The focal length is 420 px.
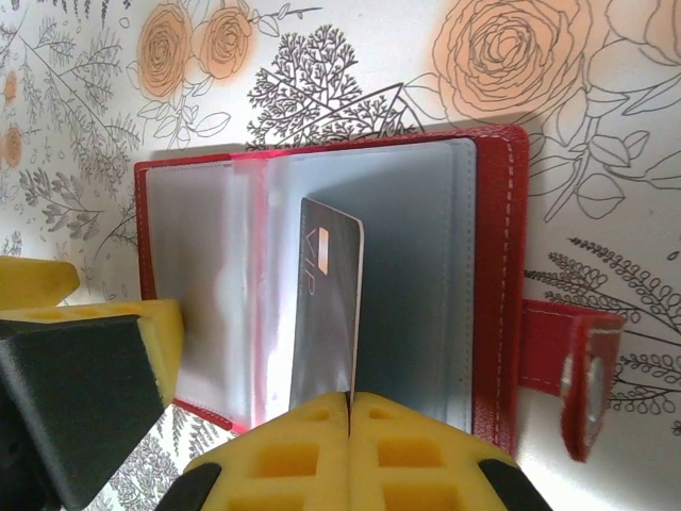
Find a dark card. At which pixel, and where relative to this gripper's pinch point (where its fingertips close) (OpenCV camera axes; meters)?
[330,309], offset (-0.005, -0.022, 0.012)

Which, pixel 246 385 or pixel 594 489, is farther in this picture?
pixel 246 385

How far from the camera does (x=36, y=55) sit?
0.250 m

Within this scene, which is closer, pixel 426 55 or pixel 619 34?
pixel 619 34

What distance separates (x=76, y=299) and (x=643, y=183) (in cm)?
26.5

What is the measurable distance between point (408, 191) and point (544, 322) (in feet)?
0.154

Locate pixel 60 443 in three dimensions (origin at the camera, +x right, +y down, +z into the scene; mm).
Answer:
(-79, 52, 114)

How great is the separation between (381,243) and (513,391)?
50mm

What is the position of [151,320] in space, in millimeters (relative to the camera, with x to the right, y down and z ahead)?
(-63, 22, 136)

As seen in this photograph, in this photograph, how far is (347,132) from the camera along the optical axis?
0.127m

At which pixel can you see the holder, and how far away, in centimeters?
[495, 277], 10.1 centimeters

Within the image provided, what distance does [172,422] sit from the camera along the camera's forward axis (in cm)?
18.7

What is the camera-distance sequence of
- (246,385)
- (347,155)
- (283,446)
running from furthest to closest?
(246,385) > (347,155) > (283,446)

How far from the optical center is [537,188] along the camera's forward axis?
0.321 ft

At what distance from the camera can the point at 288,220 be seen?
13.9 cm

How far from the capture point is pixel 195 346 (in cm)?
17.0

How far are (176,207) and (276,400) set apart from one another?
0.087m

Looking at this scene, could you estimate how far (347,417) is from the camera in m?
0.078

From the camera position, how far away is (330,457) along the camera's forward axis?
6.5 cm
